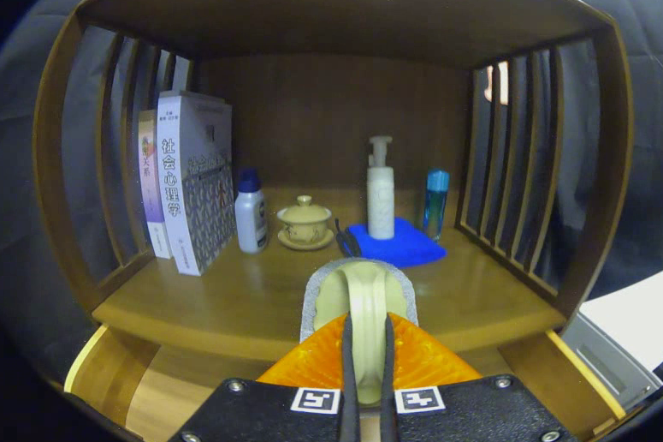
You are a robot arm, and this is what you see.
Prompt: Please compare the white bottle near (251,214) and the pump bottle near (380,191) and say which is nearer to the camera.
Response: The white bottle.

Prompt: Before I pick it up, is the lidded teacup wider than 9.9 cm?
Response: No.

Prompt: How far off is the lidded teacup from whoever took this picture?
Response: ~37.9 cm.

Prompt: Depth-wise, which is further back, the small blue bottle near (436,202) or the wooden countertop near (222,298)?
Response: The small blue bottle.

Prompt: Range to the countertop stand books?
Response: ~28.3 cm.

